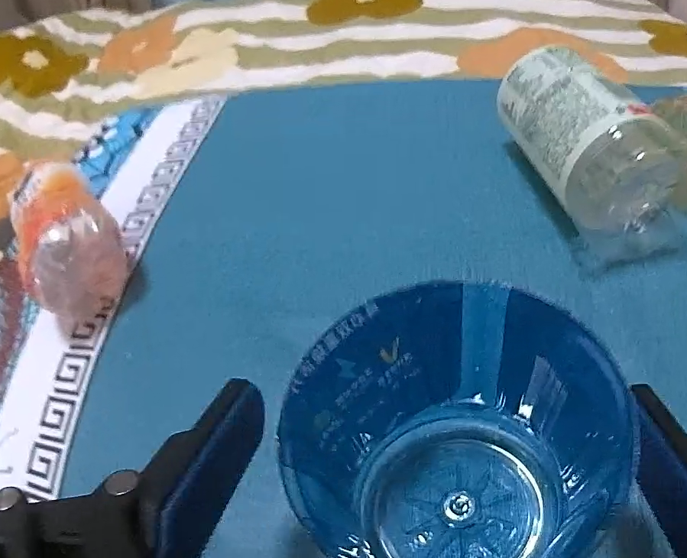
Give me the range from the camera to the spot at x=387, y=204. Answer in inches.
9.5 in from the camera.
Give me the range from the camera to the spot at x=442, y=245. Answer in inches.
8.5 in from the camera.
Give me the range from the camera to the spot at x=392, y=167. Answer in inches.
10.3 in from the camera.
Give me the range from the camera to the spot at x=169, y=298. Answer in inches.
8.9 in from the camera.
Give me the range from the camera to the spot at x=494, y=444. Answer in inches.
5.4 in from the camera.
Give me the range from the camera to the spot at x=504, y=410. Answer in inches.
5.0 in from the camera.
